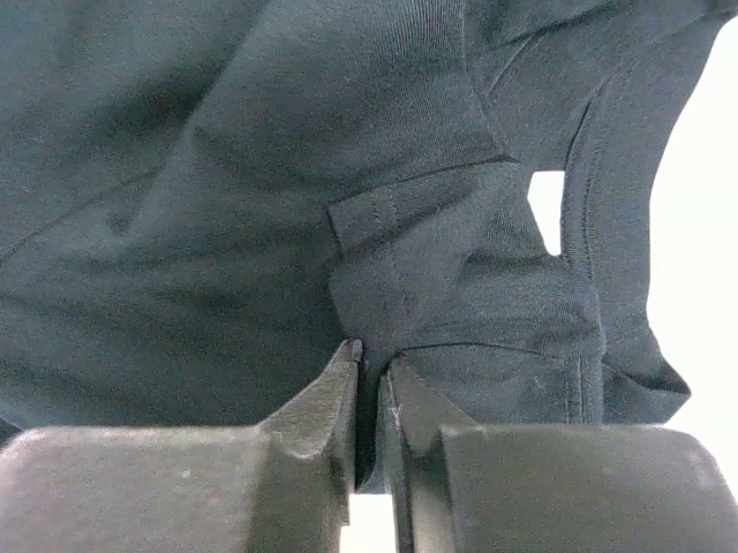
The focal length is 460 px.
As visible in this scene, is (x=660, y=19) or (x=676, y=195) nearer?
(x=660, y=19)

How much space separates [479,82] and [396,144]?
3.2cm

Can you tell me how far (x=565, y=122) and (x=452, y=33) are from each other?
0.159 ft

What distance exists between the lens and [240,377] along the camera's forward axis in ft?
0.493

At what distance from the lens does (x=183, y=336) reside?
148mm

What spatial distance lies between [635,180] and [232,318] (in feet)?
0.483

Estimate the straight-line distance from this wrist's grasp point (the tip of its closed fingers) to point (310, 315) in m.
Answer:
0.022

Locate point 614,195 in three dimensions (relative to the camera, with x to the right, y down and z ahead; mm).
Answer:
(85, -31, 158)

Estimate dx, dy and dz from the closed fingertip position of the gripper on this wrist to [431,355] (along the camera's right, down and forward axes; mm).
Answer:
(22, 1, 4)

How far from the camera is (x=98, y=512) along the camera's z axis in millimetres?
31

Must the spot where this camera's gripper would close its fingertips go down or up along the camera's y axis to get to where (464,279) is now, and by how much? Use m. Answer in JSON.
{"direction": "up", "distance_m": 0.025}

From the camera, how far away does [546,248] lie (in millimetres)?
157

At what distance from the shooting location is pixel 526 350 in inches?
6.24

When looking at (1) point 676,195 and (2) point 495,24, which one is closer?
(2) point 495,24

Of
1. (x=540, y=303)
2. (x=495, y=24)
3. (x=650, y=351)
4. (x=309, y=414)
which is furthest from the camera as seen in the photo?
(x=650, y=351)

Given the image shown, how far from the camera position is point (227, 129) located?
0.128 metres

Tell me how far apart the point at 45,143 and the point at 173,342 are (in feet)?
0.228

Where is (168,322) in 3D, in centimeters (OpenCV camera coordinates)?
(-6.6, 1.2, 14.7)

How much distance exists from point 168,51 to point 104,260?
0.065m

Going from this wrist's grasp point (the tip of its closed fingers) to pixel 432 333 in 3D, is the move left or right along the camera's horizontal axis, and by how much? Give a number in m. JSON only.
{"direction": "right", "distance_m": 0.022}

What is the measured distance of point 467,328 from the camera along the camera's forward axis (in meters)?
0.153

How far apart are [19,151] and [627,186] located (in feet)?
0.639

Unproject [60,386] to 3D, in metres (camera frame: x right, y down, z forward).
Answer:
(-0.097, 0.032, 0.142)

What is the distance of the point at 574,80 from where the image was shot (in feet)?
0.463

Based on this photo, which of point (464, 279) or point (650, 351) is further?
point (650, 351)

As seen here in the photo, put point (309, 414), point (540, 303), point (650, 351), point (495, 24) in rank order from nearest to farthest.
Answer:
point (309, 414) → point (495, 24) → point (540, 303) → point (650, 351)

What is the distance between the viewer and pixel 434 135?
0.449 feet
